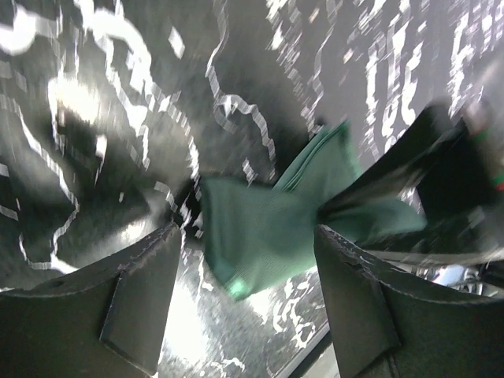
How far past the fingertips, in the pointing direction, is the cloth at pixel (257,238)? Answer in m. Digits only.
0.016
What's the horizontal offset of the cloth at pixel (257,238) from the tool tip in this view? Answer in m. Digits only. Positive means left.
-0.005
